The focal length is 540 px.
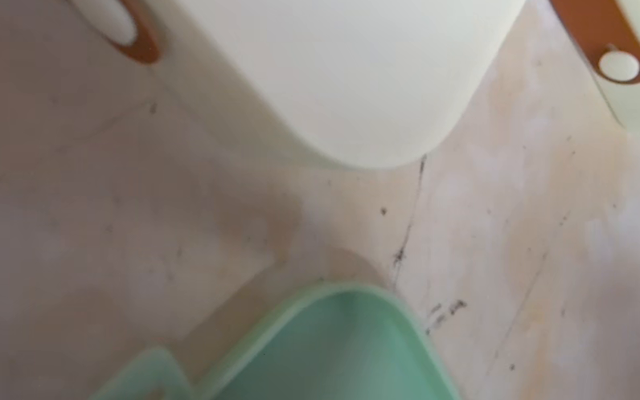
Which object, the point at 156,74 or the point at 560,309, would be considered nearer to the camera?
the point at 156,74

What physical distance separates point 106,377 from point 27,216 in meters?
0.027

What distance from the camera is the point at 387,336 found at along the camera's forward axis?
121 millimetres

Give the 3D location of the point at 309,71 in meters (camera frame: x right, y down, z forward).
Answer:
(-0.001, -0.018, 0.077)

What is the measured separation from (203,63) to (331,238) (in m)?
0.052

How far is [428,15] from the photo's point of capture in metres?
0.089

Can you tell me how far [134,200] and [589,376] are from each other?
0.519ft

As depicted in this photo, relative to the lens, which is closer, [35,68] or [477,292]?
[35,68]

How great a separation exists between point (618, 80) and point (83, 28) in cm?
15.4

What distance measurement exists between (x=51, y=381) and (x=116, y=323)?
1.1 centimetres

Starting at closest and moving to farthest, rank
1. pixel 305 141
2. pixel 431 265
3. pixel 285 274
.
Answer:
pixel 305 141, pixel 285 274, pixel 431 265

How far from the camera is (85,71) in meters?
0.085

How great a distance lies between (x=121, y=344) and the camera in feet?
0.304

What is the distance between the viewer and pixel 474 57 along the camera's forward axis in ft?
0.319

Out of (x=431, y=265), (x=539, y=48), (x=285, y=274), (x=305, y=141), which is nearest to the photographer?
(x=305, y=141)

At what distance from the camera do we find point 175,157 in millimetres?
95

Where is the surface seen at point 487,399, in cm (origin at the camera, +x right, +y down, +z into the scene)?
(4.5, 4.9, 15.0)

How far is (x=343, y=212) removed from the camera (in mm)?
117

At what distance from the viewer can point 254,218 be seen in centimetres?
10.5

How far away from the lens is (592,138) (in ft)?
0.573

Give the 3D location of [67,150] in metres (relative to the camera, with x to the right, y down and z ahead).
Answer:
(-0.038, -0.008, 0.085)

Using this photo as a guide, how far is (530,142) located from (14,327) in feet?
0.433

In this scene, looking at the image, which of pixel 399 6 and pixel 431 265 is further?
pixel 431 265
